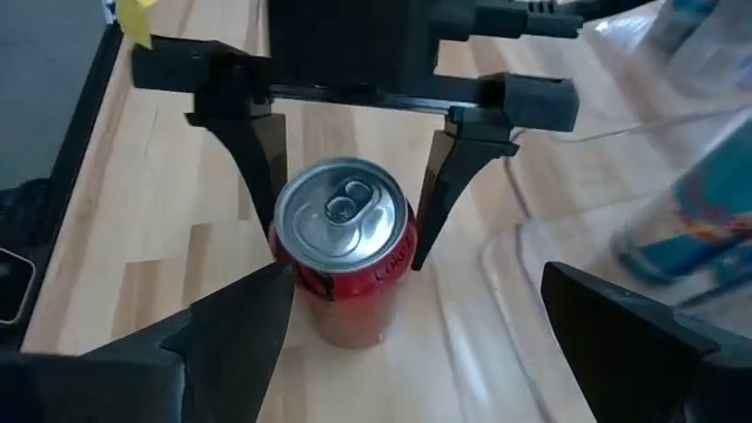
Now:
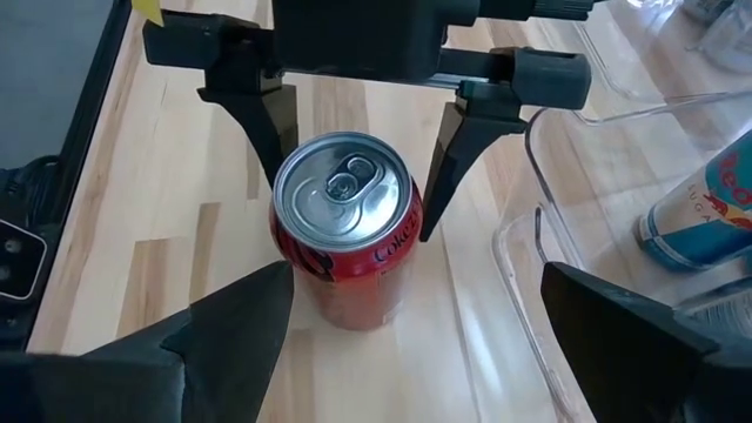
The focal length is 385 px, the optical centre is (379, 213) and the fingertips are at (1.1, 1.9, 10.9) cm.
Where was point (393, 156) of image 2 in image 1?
[388, 180]
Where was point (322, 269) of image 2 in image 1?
[323, 289]
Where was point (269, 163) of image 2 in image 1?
[257, 189]
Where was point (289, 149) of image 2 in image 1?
[283, 176]
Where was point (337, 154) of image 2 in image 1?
[335, 178]
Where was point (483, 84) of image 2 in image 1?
[473, 108]
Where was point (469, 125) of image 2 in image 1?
[460, 148]
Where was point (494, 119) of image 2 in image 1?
[485, 142]
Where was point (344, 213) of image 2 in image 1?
[343, 235]
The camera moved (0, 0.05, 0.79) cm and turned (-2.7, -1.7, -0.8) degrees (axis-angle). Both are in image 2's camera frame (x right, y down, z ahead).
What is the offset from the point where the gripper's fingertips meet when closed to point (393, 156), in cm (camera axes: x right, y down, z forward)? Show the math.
In image 1: (388, 180)
Lens distortion: small
With the camera's turn undone = (388, 180) rotated by (2.7, 1.7, 0.8) degrees = (400, 162)
Disparity in x = 400 − 393 = 7 px, too small to triangulate
Depth by eye ≈ 15.7 cm
Right of the camera = (x − centre x) × depth ÷ focal length = (393 − 379) × 15.7 ÷ 385 = 0.6 cm
Down from the camera = (y − centre y) × depth ÷ focal length = (156 − 213) × 15.7 ÷ 385 = -2.3 cm
From the fingertips = (right, down, depth) − fingertips = (0.6, -2.3, 15.7) − (1.1, 1.9, 10.9) = (-0.5, -4.2, 4.8) cm
Is that point where the fingertips would close? no
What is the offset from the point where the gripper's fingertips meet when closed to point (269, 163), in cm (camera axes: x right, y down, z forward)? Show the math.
In image 1: (257, 189)
Lens distortion: small
With the camera's turn undone = (257, 189) rotated by (2.7, 1.7, 0.8) degrees = (269, 169)
Disparity in y = 169 − 163 = 6 px, too small to triangulate
Depth by eye ≈ 18.6 cm
Right of the camera = (x − centre x) × depth ÷ focal length = (269 − 379) × 18.6 ÷ 385 = -5.3 cm
Down from the camera = (y − centre y) × depth ÷ focal length = (163 − 213) × 18.6 ÷ 385 = -2.4 cm
From the fingertips = (right, down, depth) − fingertips = (-5.3, -2.4, 18.6) − (1.1, 1.9, 10.9) = (-6.4, -4.3, 7.7) cm
Is that point where the fingertips would close? no
